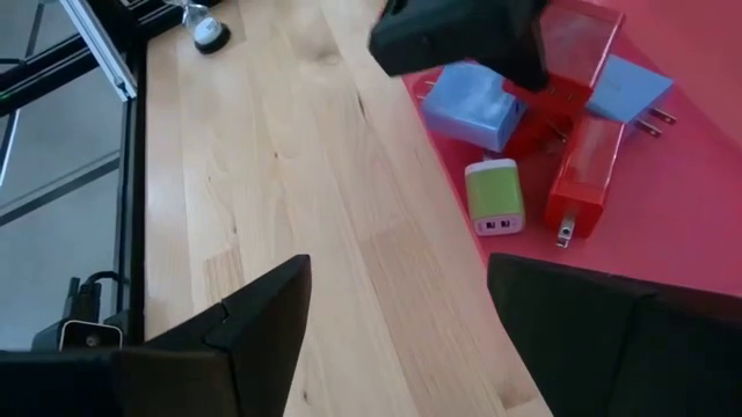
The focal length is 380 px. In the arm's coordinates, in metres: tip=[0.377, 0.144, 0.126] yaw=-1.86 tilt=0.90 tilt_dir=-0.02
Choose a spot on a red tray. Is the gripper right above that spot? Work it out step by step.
Red tray: pixel (666, 239)
Spot straight below the gripper: (462, 344)
Error right in the picture ≈ 0.123 m
Error up in the picture ≈ 0.052 m
Picture right, in the arm's axes = (cos(yaw), sin(yaw)) = (cos(-1.86), sin(-1.86)) = (-0.285, -0.958)
Picture up, in the arm's axes = (-sin(yaw), cos(yaw)) = (0.958, -0.285)
Move = error right * picture right + error up * picture up = 0.123 * (-0.285, -0.958) + 0.052 * (0.958, -0.285) = (0.015, -0.133) m
Goal = tip + move = (0.377, 0.144) + (0.015, -0.133) = (0.392, 0.011) m
Length of the move = sqrt(0.015^2 + (-0.133)^2) = 0.134 m
Lined up (within 0.02 m)? 0.134 >= 0.02, so no
